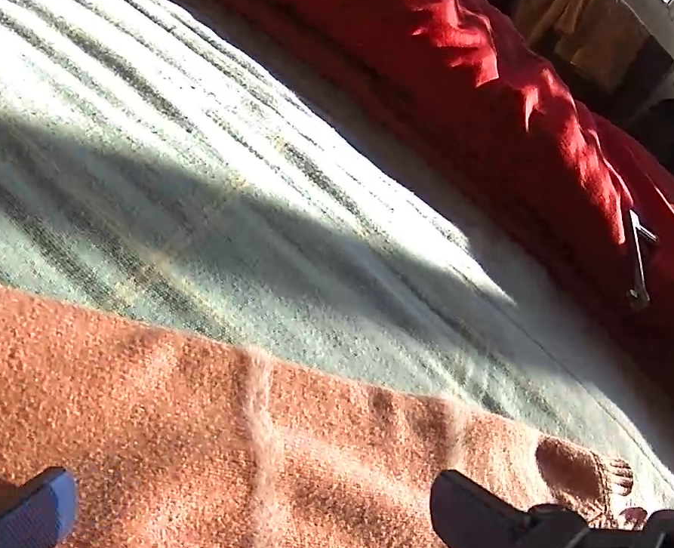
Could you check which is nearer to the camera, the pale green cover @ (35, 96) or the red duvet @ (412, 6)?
pale green cover
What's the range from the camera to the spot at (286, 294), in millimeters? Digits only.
266
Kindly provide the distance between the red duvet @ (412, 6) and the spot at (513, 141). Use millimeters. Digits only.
163
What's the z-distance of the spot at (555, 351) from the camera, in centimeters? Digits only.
41.3
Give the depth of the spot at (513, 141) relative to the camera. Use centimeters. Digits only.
51.8
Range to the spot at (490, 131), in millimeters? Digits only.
517
